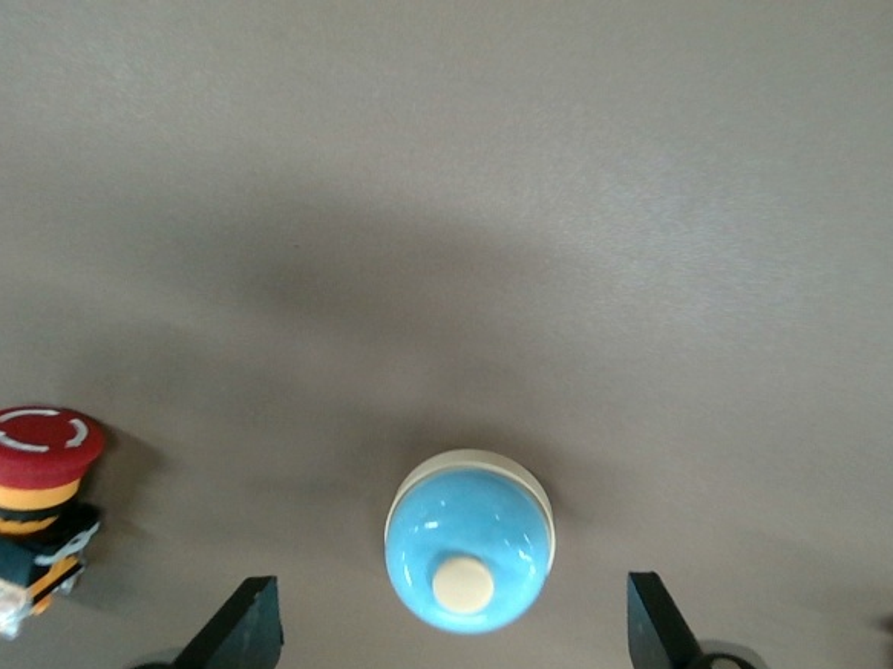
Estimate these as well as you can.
the red push button at pixel (48, 444) distance to camera = 7.9 inches
lateral move to align with the red push button at pixel (48, 444) = left: 5.5 inches
EE-frame vertical error the red push button at pixel (48, 444) = up: 1.2 inches
